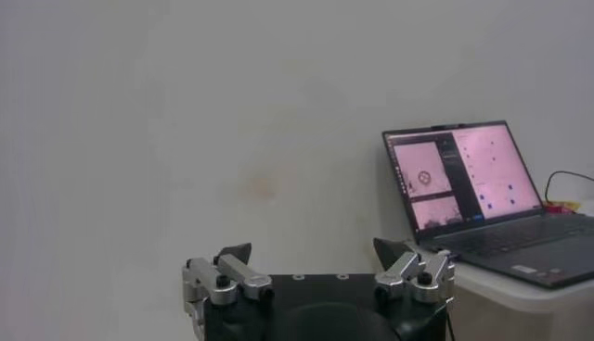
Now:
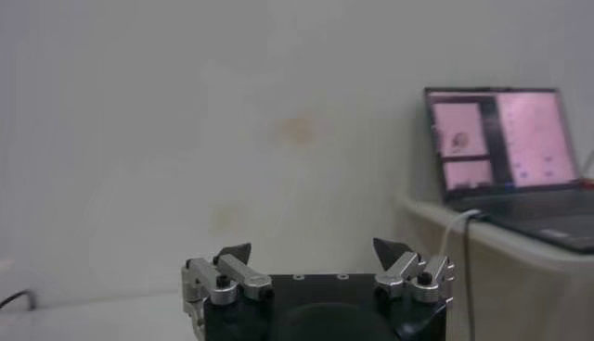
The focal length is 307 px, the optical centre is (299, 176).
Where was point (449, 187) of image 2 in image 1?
[420, 227]
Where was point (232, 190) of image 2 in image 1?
[198, 255]
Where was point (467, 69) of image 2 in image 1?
[420, 111]
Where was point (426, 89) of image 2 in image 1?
[384, 133]
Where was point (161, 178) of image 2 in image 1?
[120, 251]
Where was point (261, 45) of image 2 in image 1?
[217, 107]
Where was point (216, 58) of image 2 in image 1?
[173, 123]
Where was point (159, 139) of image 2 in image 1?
[116, 210]
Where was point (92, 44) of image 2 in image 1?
[41, 120]
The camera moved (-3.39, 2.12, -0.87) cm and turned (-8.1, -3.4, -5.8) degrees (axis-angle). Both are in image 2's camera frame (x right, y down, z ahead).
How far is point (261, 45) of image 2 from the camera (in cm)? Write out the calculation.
In image 1: (217, 107)
Lens distortion: small
With the camera's turn undone = (217, 107) rotated by (8.1, 3.4, 5.8) degrees = (243, 54)
Parallax in x = 243 - 261 = -18 px
Pixels from centre = 243 - 299 = -56 px
Depth = (focal length * move right - pixels from centre * move ahead) / parallax = (307 * (-3.39) - (-56) * (-0.87)) / (-18) = (-1040.73 - 48.72) / (-18) = -1089.45 / (-18) = 60.5 cm
